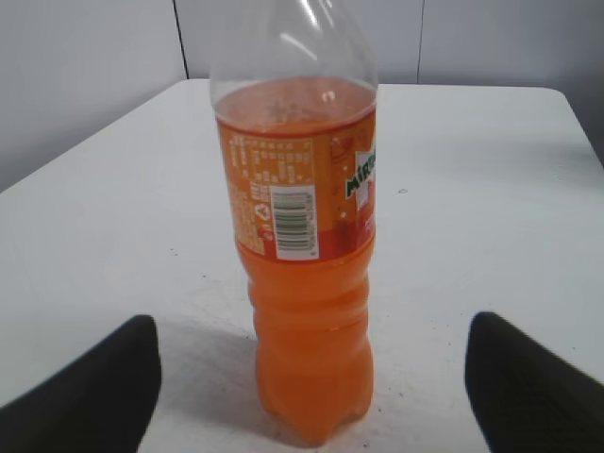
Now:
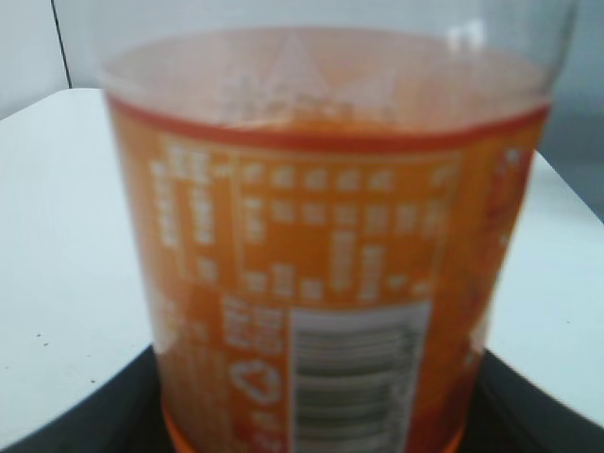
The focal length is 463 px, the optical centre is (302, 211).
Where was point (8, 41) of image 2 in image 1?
[141, 44]
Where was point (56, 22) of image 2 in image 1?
[174, 25]
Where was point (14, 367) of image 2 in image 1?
[160, 266]
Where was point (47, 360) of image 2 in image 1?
[178, 263]
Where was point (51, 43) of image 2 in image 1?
[171, 43]
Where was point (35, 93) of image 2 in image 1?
[160, 84]
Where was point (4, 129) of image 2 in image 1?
[140, 114]
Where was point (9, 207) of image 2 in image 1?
[149, 171]
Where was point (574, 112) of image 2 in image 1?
out of view
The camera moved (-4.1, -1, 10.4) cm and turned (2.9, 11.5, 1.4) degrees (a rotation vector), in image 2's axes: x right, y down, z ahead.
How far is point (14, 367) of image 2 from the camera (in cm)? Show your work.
Same point in image 1: (160, 266)
Lens distortion: small
Corrected for the turn = (160, 266) rotated by (-2.9, -11.5, -1.4) degrees = (50, 301)
Disparity in y = 301 − 367 = -66 px
Pixels from centre = 301 − 211 = 90 px
Depth = (focal length × move down − pixels from centre × move ahead) / disparity = (463 × (-1) − 90 × 10.4) / (-66) = (-463 − 936) / (-66) = -1399 / (-66) = 21.2 cm
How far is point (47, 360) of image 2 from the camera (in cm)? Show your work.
Same point in image 1: (178, 263)
Lens distortion: small
Corrected for the turn = (178, 263) rotated by (-2.9, -11.5, -1.4) degrees = (72, 297)
Disparity in y = 297 − 360 = -63 px
Pixels from centre = 297 − 211 = 86 px
Depth = (focal length × move down − pixels from centre × move ahead) / disparity = (463 × (-1) − 86 × 10.4) / (-63) = (-463 − 894.4) / (-63) = -1357.4 / (-63) = 21.5 cm
